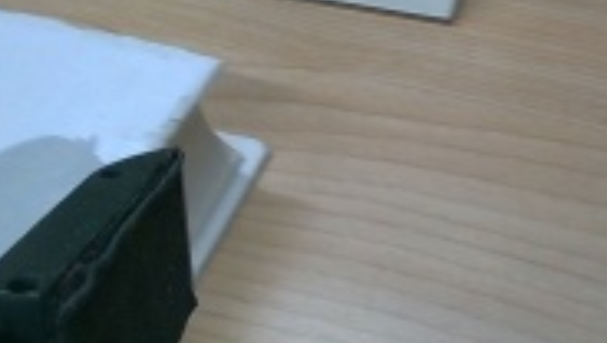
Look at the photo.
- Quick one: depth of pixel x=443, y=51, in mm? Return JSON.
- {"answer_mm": 205}
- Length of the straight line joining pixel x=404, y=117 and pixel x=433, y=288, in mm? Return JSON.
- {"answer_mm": 52}
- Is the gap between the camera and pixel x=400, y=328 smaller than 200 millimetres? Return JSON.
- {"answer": true}
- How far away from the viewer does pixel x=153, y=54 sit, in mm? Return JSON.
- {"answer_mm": 172}
